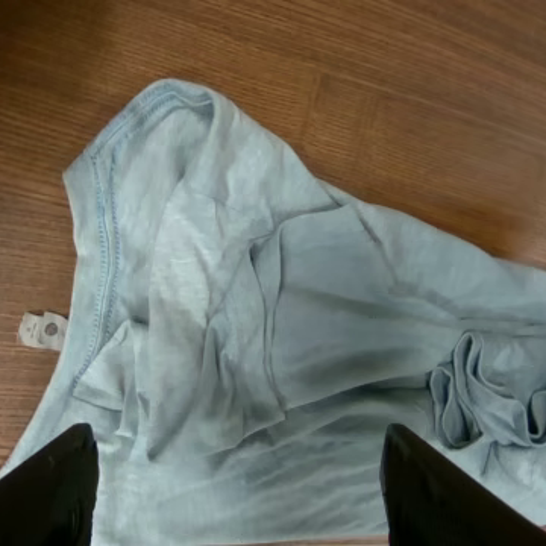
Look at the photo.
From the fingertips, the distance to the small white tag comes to 174 mm.
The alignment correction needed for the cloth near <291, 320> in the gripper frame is 27 mm to the right and 74 mm down.
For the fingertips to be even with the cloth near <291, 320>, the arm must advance 169 mm.
